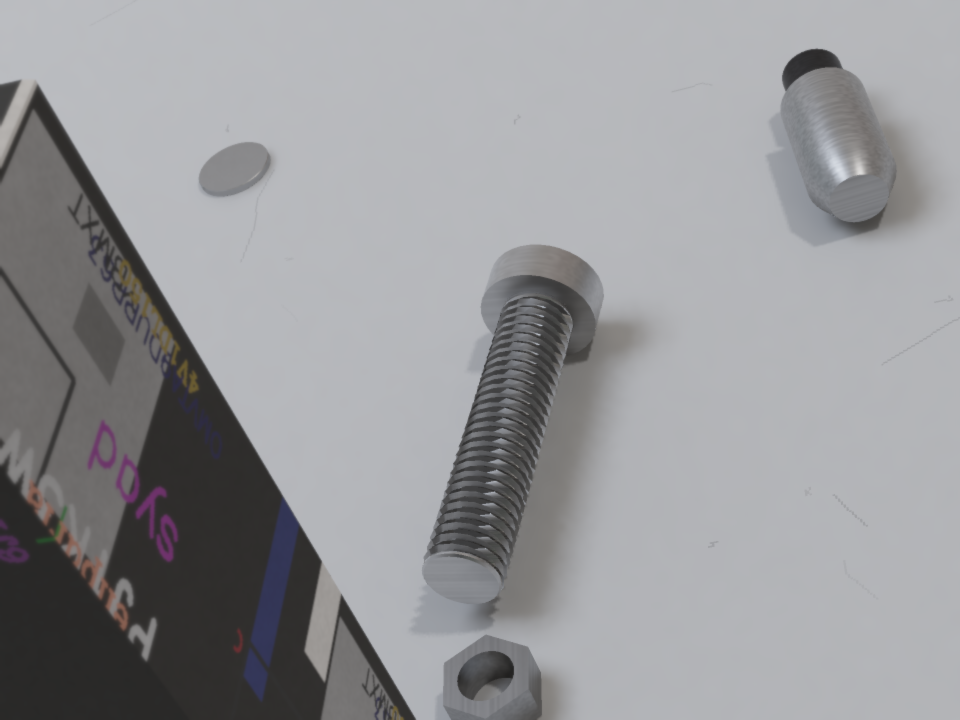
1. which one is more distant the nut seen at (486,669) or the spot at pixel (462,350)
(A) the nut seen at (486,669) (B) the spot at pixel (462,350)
(B)
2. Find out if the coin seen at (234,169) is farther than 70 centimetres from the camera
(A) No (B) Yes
(A)
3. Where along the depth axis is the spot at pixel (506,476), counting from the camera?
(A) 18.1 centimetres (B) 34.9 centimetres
(B)
